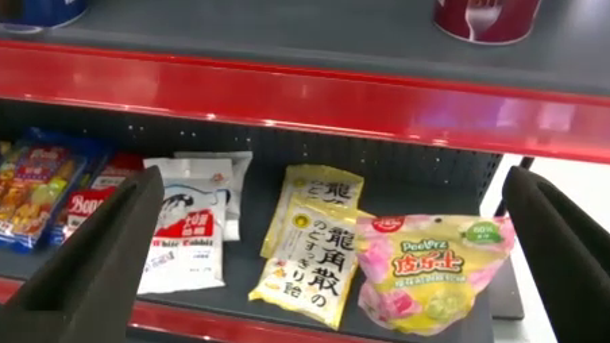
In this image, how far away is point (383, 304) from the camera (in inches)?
21.99

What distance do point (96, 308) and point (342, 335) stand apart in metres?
0.559

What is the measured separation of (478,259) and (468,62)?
0.978 feet

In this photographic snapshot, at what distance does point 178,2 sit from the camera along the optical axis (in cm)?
34.7

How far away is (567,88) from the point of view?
26.7cm

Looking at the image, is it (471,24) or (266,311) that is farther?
(266,311)

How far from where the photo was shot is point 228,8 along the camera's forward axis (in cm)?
33.9

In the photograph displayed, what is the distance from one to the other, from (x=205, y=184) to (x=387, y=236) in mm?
334

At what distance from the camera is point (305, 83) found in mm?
285

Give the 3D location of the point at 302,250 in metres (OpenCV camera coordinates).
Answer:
(-0.004, 0.121, 0.664)

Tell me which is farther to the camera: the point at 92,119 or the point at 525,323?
the point at 525,323

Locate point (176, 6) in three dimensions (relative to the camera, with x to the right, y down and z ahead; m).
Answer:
(-0.099, -0.126, 0.343)

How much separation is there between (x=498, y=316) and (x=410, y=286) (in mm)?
773

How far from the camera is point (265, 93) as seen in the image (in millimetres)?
292

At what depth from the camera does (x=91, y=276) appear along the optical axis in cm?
8.1

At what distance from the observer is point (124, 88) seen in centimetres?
31.1

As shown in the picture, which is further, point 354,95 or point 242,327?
point 242,327

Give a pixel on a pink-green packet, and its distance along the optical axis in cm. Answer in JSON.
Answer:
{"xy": [433, 272], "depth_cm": 52.6}
